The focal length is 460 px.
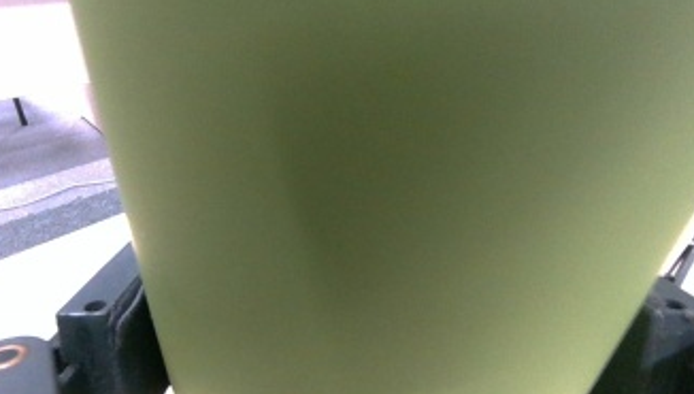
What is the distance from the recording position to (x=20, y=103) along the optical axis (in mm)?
1858

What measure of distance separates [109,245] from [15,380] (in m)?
0.277

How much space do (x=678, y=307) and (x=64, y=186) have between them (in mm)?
1746

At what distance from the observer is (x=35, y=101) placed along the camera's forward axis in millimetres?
2028

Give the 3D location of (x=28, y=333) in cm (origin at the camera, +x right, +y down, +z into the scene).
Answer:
(-17.4, 7.5, 23.9)

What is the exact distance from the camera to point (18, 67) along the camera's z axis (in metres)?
1.251

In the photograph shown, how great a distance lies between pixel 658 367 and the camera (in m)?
0.069

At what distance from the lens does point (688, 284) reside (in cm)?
32.6

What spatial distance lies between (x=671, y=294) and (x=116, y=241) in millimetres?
318

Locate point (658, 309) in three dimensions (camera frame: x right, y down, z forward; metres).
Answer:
(0.044, 0.016, 0.067)

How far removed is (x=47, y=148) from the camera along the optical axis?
169.9cm

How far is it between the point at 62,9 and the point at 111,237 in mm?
1258

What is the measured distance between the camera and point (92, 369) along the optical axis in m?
0.065

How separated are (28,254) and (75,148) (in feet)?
5.479

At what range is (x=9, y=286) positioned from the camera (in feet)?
0.870

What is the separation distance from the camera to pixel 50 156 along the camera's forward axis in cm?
165.1

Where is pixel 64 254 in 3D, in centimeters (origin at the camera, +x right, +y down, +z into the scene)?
(-18.7, 3.8, 29.4)

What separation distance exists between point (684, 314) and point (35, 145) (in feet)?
6.766
